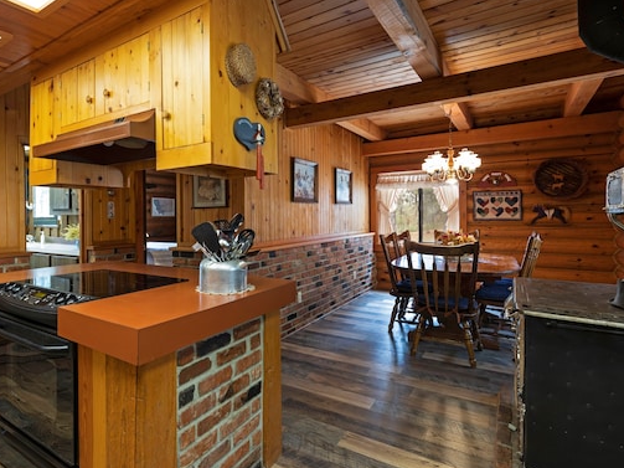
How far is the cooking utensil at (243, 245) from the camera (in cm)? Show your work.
Endpoints: (250, 228), (235, 259)
Real span ≈ 14.2 cm
Apparent span = sqrt((250 - 235)^2 + (259 - 228)^2) = 34 px
Focal length ≈ 360 px
Distance = focal length * real span / apparent span = 360 * 14.2 / 34 = 150.4 cm
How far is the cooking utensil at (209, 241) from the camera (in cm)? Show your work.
Endpoints: (204, 221), (216, 261)
Real span ≈ 17.0 cm
Apparent span = sqrt((216 - 204)^2 + (261 - 221)^2) = 42 px
Distance = focal length * real span / apparent span = 360 * 17.0 / 42 = 145.7 cm
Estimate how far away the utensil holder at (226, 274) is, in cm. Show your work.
Endpoints: (198, 277), (247, 277)
Real span ≈ 20.5 cm
Apparent span = 247 - 198 = 49 px
Distance = focal length * real span / apparent span = 360 * 20.5 / 49 = 150.6 cm
